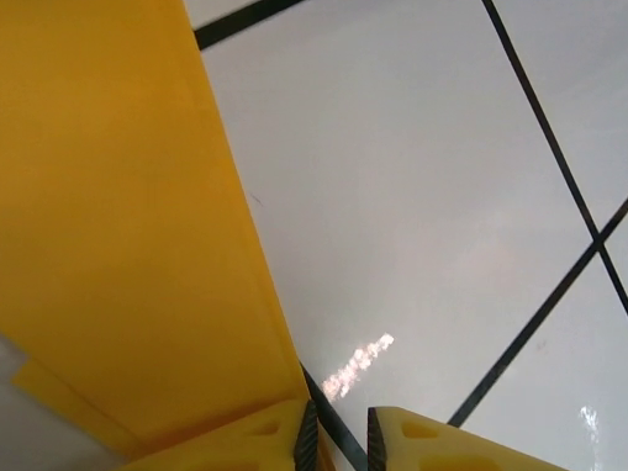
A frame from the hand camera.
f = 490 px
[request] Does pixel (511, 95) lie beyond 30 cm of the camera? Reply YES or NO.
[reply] NO
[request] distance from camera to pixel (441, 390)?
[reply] approx. 11.3 cm
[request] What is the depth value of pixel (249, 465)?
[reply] approx. 6.9 cm
